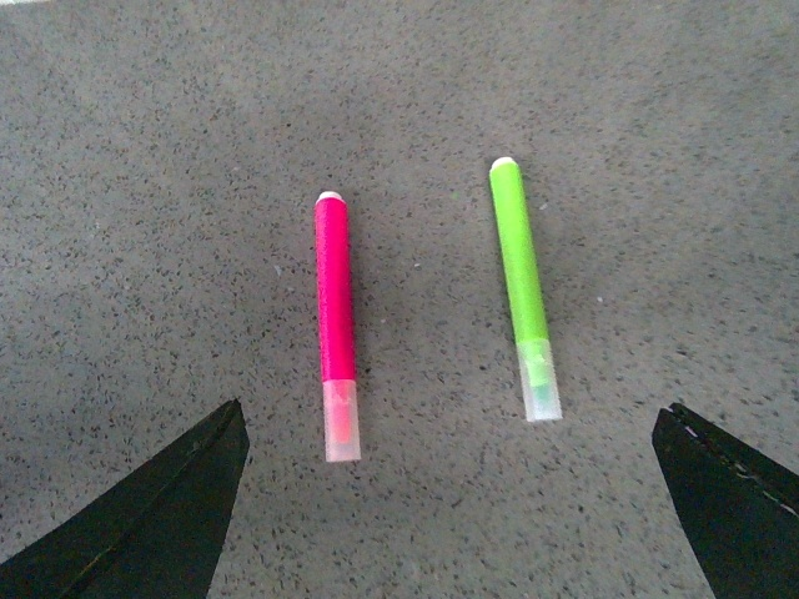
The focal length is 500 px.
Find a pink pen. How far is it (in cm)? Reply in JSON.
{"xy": [337, 337], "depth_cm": 22.8}
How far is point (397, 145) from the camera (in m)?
0.273
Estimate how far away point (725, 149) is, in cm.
25.9
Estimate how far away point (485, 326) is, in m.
0.238
